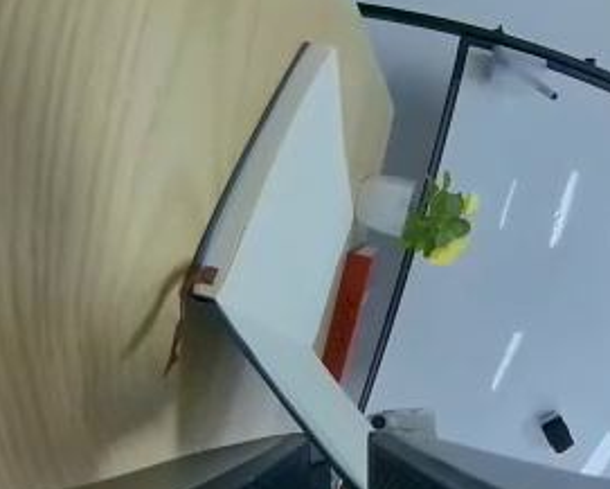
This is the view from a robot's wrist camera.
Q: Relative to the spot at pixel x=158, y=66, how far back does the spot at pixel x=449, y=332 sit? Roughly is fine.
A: It's 0.59 m deeper.
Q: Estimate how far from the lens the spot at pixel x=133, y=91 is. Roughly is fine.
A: 0.08 m.
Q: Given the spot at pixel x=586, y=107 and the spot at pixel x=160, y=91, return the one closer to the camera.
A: The spot at pixel x=160, y=91 is closer.
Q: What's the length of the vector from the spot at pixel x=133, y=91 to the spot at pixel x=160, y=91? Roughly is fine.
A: My estimate is 0.01 m.
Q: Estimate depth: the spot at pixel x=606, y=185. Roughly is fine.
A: The spot at pixel x=606, y=185 sits about 0.54 m away.
